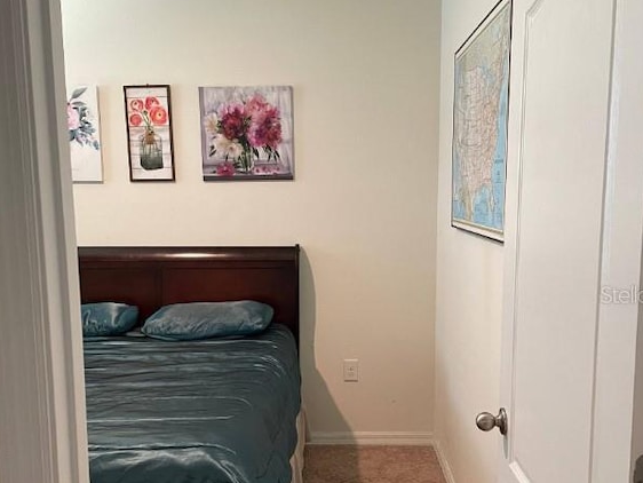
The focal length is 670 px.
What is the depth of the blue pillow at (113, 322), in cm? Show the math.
Endpoints: (81, 321), (138, 317)
Physical size ≈ 29.0 cm
Size in pixels = √((138 − 81)² + (321 − 317)²) = 57 px
Distance from the camera = focal length × physical size ÷ size in pixels = 670 × 29.0 ÷ 57 = 340.9 cm
